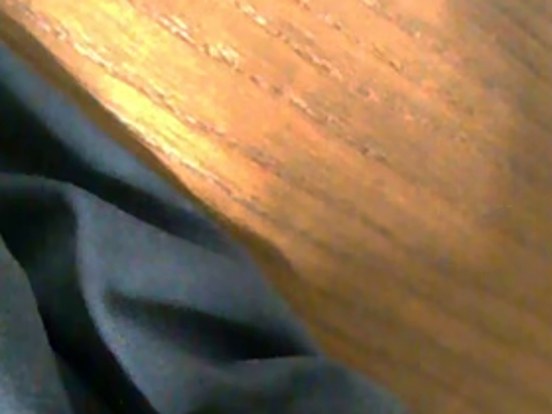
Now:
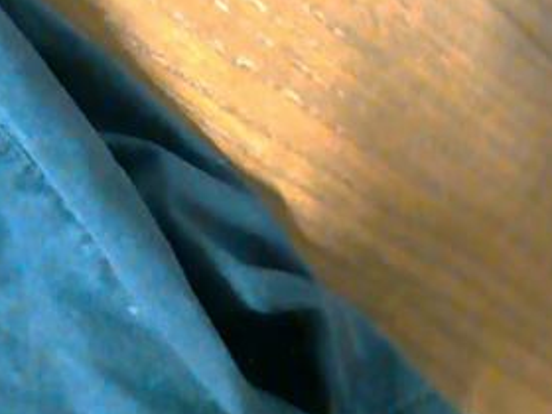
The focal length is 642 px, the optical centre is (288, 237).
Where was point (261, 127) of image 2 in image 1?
[251, 152]
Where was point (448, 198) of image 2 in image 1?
[536, 248]
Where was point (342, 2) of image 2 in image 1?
out of view
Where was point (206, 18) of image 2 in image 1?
out of view
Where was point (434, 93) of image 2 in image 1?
[514, 91]
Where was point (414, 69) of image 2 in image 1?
[484, 55]
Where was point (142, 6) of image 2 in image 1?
out of view
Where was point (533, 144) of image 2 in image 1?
out of view
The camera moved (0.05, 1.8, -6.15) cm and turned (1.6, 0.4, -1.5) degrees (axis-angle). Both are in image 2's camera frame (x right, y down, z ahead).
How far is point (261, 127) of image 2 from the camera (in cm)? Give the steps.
Match in image 1: (251, 152)
Lens distortion: small
Corrected for the turn = (251, 152) rotated by (-1.6, -0.4, 1.5) degrees = (249, 169)
Shift in y = 169 - 127 = 42 px
Pixels from centre = 169 - 237 = -68 px
Depth = (focal length * move down - pixels from centre * move ahead) / shift = (642 * 1.8 - (-68) * (-6.15)) / 42 = (1155.6 - 418.2) / 42 = 737.4 / 42 = 17.6 cm
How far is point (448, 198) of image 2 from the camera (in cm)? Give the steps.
Match in image 1: (536, 248)
Lens distortion: small
Corrected for the turn = (536, 248) rotated by (-1.6, -0.4, 1.5) degrees = (531, 272)
Shift in x = 531 - 448 = 83 px
Pixels from centre = 531 - 288 = 243 px
Depth = (focal length * move right - pixels from centre * move ahead) / shift = (642 * 0.05 - 243 * (-6.15)) / 83 = (32.1 - (-1494.45)) / 83 = 1526.55 / 83 = 18.4 cm
